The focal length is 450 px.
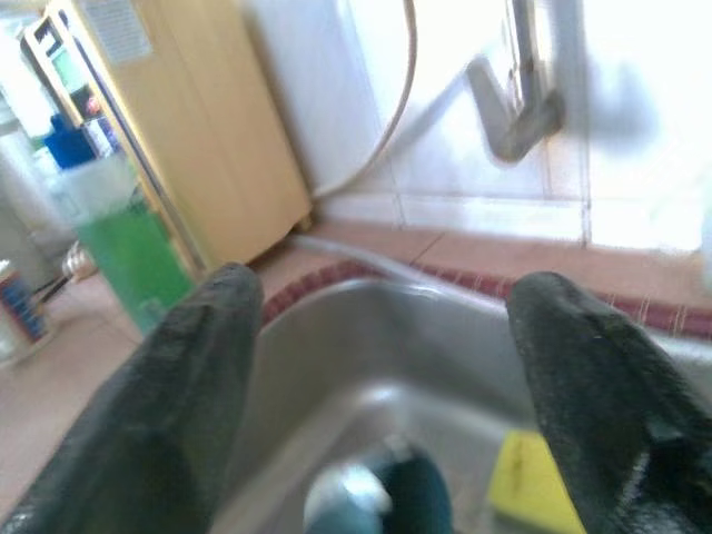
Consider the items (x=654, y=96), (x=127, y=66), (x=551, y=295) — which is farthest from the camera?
(x=127, y=66)

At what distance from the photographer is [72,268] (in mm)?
674

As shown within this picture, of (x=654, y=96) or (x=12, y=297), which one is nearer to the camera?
(x=654, y=96)

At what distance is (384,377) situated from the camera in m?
0.464

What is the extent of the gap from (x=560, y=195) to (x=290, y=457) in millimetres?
345

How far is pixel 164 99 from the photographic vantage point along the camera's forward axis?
1.301 ft

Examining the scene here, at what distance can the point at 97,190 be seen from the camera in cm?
33.3

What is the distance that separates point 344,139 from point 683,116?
299mm

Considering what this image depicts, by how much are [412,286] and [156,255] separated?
0.218 m

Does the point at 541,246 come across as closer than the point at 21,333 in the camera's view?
Yes

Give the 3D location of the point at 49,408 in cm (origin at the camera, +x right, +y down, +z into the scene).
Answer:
(-26.3, 12.9, 38.3)

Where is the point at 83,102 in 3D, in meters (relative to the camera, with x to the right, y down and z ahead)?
(-0.261, -0.151, 0.429)

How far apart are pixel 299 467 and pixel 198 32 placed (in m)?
0.426

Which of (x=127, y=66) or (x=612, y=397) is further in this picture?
(x=127, y=66)

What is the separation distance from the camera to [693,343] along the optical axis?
25.1 cm

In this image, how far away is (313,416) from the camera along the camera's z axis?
459 millimetres

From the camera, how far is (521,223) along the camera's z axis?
15.33 inches

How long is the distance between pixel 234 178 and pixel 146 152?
0.292 ft

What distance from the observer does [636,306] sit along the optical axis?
286mm

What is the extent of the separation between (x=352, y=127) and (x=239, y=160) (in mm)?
121

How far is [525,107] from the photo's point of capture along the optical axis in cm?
28.5

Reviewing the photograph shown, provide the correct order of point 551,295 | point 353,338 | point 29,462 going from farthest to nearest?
point 353,338, point 29,462, point 551,295

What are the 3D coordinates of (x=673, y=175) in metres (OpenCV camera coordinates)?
(0.212, -0.056, 0.295)
